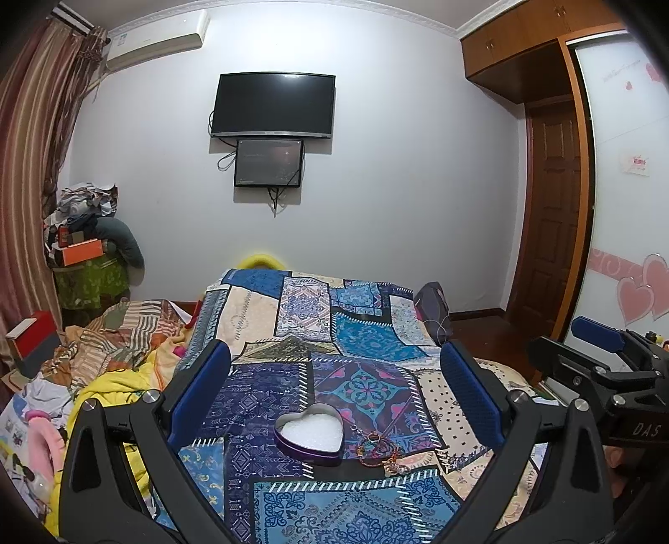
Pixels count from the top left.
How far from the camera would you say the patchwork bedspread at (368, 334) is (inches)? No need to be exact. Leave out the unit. 31
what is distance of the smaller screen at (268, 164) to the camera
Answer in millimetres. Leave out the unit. 1352
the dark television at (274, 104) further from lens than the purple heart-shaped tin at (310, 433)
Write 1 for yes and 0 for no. 1
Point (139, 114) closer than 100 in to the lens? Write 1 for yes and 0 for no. 1
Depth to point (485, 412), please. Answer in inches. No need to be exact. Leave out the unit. 3
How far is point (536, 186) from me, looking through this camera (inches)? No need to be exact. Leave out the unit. 62
